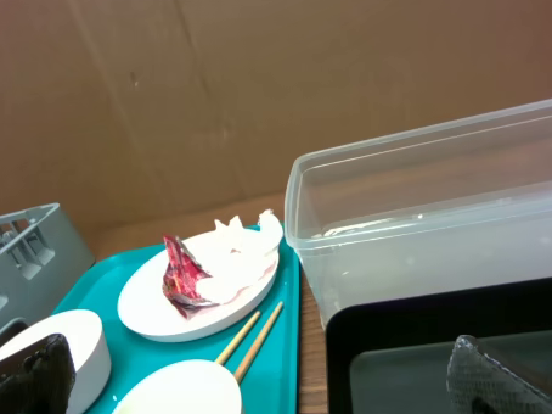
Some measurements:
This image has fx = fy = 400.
the plate at (150, 317) depth from viewpoint = 42.0 centimetres
